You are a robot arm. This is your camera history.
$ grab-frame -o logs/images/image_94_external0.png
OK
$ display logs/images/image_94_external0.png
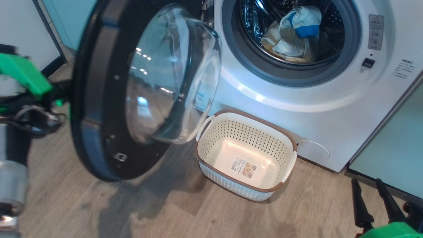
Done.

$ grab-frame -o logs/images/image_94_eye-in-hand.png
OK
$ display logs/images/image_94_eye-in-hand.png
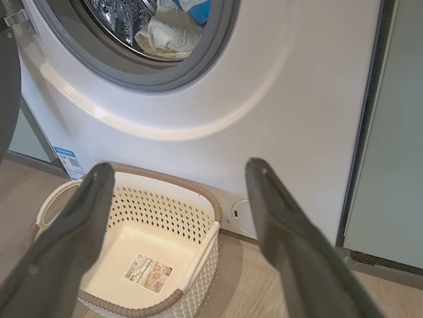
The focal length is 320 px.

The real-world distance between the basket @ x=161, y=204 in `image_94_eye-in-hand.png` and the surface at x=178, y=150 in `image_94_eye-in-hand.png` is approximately 147 millimetres.
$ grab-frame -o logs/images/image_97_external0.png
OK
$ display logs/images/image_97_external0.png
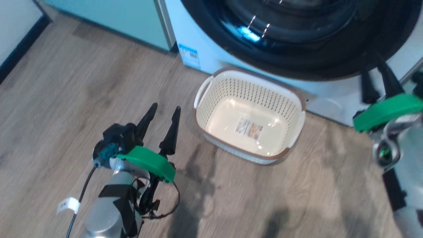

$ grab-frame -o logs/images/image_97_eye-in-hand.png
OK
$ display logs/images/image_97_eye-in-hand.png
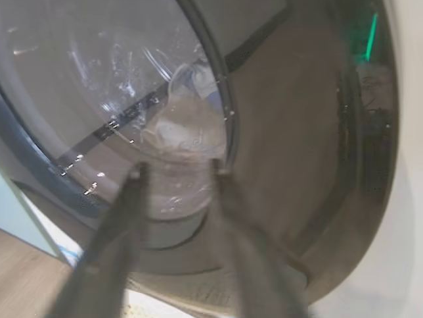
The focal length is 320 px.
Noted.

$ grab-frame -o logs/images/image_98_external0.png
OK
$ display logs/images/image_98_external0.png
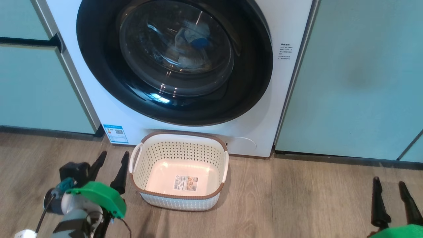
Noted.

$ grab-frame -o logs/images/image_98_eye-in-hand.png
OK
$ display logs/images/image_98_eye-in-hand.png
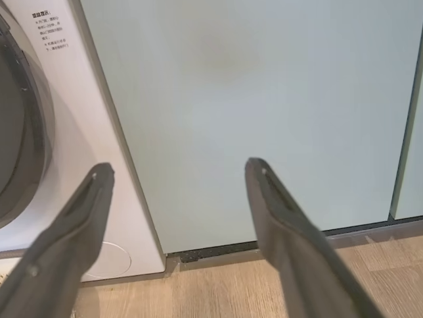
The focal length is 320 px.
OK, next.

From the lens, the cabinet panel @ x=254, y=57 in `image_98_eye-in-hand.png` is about 407 millimetres away.
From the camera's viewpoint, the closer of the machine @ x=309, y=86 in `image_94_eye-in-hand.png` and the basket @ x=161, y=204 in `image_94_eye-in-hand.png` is the machine.
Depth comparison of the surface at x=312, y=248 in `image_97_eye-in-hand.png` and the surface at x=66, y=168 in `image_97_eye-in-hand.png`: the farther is the surface at x=66, y=168 in `image_97_eye-in-hand.png`.
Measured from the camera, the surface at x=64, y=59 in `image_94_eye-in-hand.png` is 497 millimetres away.
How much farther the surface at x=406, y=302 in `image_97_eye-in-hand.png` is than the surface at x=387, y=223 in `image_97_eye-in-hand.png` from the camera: 36 millimetres.
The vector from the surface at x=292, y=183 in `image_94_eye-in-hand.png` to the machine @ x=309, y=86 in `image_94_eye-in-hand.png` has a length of 155 millimetres.
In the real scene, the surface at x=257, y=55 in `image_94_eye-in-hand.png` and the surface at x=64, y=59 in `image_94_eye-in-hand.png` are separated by 328 millimetres, point to point.
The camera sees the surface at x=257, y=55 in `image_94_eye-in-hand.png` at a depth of 362 millimetres.
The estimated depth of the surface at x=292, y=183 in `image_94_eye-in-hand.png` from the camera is 455 millimetres.
